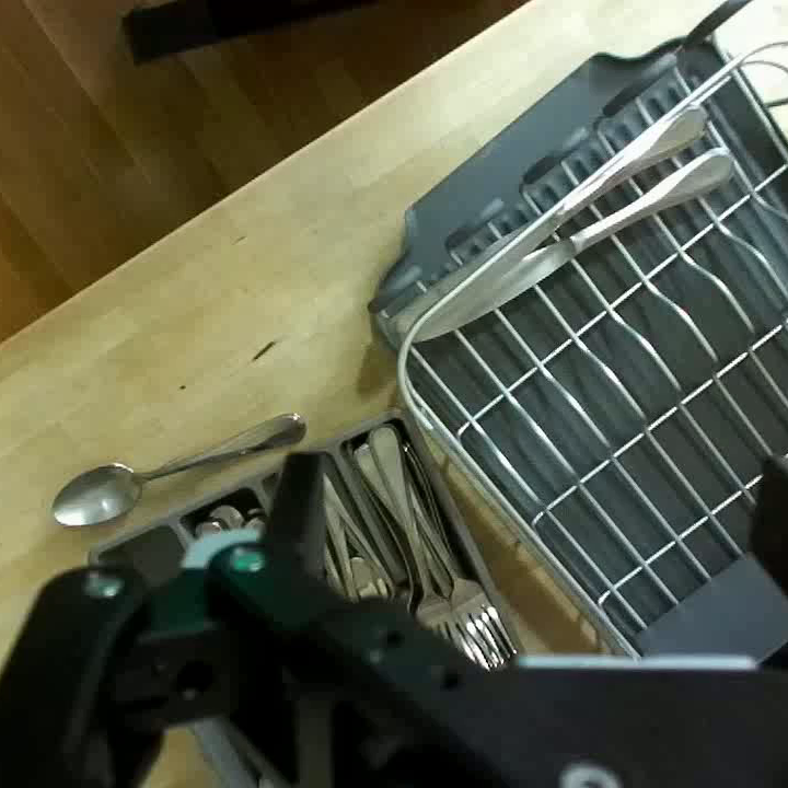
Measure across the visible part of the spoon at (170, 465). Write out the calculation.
Real size ≈ 20.0 cm
Edge pixels: (51, 515), (295, 414)
Size in pixels = √((295 − 51)² + (515 − 414)²) = 264 px
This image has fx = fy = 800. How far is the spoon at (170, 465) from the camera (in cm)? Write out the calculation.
Distance = focal length × real size ÷ size in pixels = 800 × 20.0 ÷ 264 = 60.6 cm
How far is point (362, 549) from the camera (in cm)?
61.7
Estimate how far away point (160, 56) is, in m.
1.274
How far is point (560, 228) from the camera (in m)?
0.531
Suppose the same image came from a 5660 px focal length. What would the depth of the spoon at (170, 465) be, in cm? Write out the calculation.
Distance = focal length × real size ÷ size in pixels = 5660 × 20.0 ÷ 264 = 428.8 cm
